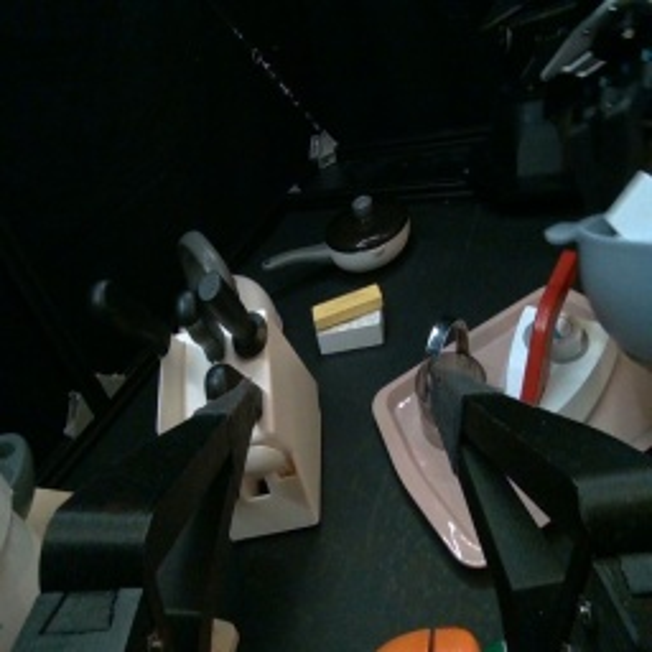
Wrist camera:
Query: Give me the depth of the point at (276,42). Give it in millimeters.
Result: Looks like 634 millimeters.
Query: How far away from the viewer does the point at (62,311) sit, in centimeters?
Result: 39.8 centimeters.
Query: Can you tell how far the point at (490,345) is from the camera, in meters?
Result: About 0.342 meters.
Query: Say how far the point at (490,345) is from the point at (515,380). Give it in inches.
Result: It comes to 2.7 inches.
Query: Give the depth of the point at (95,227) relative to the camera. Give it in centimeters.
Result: 42.3 centimeters or so.
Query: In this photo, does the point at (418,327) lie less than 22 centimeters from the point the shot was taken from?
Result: Nope
